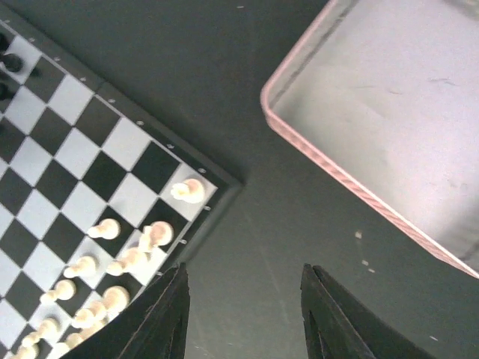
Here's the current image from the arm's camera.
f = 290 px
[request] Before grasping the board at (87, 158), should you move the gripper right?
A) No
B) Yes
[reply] A) No
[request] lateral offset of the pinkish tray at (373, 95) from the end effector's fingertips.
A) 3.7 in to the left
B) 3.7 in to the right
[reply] B) 3.7 in to the right
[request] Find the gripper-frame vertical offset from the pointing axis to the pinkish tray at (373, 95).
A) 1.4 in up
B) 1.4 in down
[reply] A) 1.4 in up
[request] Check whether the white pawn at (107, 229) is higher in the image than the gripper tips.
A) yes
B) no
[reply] A) yes
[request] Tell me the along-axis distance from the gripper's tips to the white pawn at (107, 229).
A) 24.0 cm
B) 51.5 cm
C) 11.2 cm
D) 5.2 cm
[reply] C) 11.2 cm
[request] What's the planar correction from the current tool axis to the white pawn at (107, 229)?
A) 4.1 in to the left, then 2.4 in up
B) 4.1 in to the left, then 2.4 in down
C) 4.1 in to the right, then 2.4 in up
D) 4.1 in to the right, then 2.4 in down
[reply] B) 4.1 in to the left, then 2.4 in down
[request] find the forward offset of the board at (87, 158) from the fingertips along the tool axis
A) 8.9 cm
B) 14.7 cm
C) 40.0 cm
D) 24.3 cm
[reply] B) 14.7 cm
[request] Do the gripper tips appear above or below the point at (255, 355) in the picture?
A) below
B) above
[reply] B) above
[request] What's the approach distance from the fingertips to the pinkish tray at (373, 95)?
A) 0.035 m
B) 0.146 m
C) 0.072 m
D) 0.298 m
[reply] B) 0.146 m
